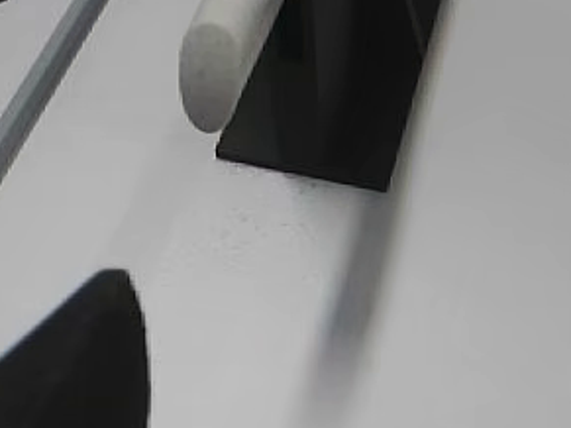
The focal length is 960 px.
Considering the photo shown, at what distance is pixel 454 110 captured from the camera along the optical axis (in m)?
0.438

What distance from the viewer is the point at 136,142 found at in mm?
437

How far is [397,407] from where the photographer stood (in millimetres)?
363

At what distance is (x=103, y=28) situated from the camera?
1.560 feet

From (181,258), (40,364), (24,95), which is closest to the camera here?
(40,364)

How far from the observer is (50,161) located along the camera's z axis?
433 mm

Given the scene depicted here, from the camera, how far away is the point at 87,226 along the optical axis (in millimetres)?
414

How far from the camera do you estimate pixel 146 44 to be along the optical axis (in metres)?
0.469

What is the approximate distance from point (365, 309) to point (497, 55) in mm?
150

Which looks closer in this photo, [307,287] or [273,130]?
[307,287]

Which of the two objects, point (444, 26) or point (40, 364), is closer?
point (40, 364)

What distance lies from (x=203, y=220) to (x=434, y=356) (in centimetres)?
11.3

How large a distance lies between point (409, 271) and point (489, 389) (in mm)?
58

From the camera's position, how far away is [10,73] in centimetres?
45.3

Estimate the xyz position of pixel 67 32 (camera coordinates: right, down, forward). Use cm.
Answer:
(-10.2, -8.6, 46.4)

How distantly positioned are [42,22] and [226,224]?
14.4 centimetres

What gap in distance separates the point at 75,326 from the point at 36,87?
0.365 metres

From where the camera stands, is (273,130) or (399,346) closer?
(399,346)

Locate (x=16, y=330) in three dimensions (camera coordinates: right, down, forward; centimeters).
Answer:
(-10.3, 4.4, 39.0)

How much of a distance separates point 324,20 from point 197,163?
100mm

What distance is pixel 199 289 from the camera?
1.296ft

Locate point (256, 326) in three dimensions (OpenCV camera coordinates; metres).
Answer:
(-0.011, 0.044, 0.385)

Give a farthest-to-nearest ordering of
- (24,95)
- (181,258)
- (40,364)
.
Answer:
(24,95) > (181,258) > (40,364)
